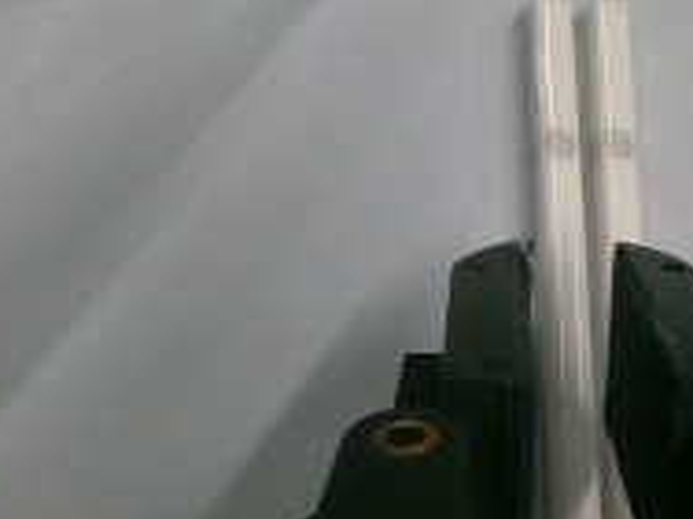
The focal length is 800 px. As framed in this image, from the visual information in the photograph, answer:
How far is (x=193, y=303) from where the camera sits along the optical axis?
12.4cm

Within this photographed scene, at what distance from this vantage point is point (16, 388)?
0.120 meters

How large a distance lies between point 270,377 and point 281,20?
6.4 centimetres

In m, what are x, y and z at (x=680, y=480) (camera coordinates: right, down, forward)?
(0.030, 0.020, 0.069)

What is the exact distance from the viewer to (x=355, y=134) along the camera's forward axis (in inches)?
5.29

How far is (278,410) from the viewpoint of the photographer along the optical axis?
0.117 meters

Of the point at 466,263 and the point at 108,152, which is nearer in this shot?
the point at 466,263

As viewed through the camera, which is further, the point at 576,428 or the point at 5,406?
the point at 5,406

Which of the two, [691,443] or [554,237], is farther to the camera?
[554,237]

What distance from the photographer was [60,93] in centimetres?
13.9

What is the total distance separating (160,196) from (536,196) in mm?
59

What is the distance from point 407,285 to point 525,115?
3.8cm

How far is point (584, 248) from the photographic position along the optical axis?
113 millimetres

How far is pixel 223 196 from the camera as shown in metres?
0.130

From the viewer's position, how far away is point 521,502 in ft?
0.244

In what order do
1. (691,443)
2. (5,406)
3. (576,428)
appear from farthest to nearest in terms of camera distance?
1. (5,406)
2. (576,428)
3. (691,443)

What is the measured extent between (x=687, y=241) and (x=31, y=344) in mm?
101

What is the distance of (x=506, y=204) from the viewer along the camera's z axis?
128 millimetres

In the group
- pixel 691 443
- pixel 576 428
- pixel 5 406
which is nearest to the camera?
pixel 691 443

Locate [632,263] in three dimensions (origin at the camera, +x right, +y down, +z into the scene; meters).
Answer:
(0.033, 0.000, 0.089)

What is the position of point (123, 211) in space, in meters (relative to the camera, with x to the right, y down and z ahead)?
(-0.033, -0.007, 0.130)

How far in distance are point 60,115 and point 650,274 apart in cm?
9.7
